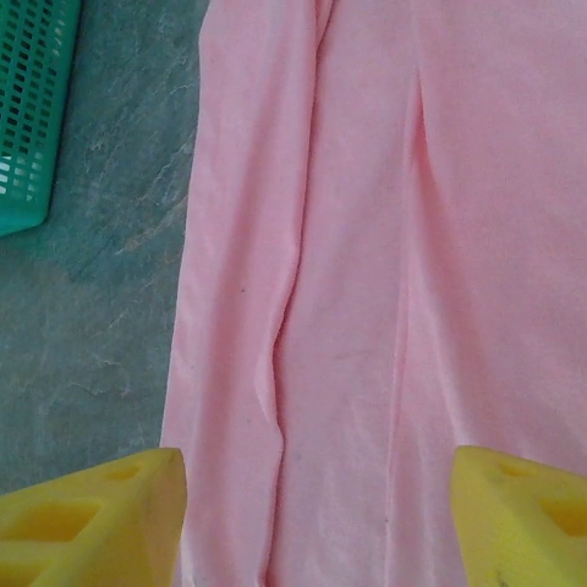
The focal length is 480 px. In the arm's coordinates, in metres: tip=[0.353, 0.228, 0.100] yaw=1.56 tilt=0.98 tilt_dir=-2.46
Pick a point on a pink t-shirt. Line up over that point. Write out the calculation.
Pink t-shirt: at (432, 245)
Going straight down, the gripper lands at: (486, 446)
Offset right in the picture ≈ -0.014 m
Offset up in the picture ≈ 0.069 m
Picture right, in the arm's axes = (cos(yaw), sin(yaw)) = (cos(1.56), sin(1.56)) = (0.011, 1.000)
Picture up, in the arm's axes = (-sin(yaw), cos(yaw)) = (-1.000, 0.011)
Move = offset right × picture right + offset up × picture up = -0.014 × (0.011, 1.000) + 0.069 × (-1.000, 0.011) = (-0.069, -0.013) m
Goal = tip + move = (0.353, 0.228) + (-0.069, -0.013) = (0.284, 0.215) m
Length of the move = √((-0.069)² + (-0.013)²) = 0.070 m
Lined up to begin with (within 0.02 m)? 0.070 ≥ 0.02, so no
